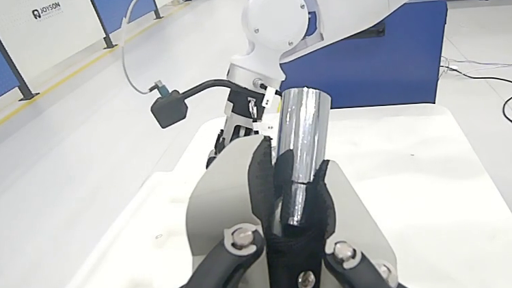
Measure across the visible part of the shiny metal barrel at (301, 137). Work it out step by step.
Real size: about 5.5 cm
Edge pixels: (293, 223), (307, 87)
Size in pixels = sqrt((307 - 293)^2 + (223 - 87)^2) = 137 px
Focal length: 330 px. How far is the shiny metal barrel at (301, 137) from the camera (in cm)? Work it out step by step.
Distance = focal length * real size / size in pixels = 330 * 5.5 / 137 = 13.2 cm
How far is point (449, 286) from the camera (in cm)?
39.5
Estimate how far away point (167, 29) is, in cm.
463.4
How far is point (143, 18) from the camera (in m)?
5.152
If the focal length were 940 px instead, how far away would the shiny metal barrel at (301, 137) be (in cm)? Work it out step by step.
Distance = focal length * real size / size in pixels = 940 * 5.5 / 137 = 37.7 cm
